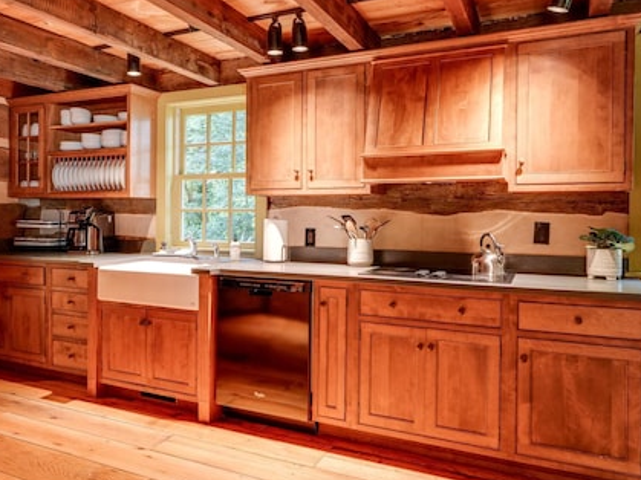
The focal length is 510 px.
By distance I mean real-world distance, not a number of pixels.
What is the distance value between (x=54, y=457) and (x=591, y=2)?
351cm

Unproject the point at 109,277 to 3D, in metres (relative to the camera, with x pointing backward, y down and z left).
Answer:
(-3.35, 0.25, 1.42)

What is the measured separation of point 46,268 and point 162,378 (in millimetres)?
1298

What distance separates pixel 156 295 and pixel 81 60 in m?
1.78

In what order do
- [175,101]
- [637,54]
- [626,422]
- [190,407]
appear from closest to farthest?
1. [626,422]
2. [637,54]
3. [190,407]
4. [175,101]

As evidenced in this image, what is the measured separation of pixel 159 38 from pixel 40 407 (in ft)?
8.30

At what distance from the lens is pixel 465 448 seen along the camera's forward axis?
2.61 m

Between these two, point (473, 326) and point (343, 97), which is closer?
point (473, 326)

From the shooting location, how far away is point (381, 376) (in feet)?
9.05

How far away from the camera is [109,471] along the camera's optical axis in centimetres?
249

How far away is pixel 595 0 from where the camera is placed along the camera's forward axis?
7.94ft

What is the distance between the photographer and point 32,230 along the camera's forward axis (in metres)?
4.33

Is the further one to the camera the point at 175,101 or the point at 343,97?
the point at 175,101

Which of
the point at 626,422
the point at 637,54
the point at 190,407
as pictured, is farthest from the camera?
the point at 190,407

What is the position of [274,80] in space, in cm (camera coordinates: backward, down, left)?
(-330, -106, 31)

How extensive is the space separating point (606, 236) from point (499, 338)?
805 mm

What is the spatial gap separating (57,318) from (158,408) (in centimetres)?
107

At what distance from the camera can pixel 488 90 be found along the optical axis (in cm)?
277

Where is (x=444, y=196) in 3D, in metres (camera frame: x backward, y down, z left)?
(-3.21, -0.28, -0.77)

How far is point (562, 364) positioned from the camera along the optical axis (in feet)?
7.99

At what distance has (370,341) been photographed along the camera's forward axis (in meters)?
2.77

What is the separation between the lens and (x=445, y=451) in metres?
2.75

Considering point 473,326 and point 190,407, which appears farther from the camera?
point 190,407
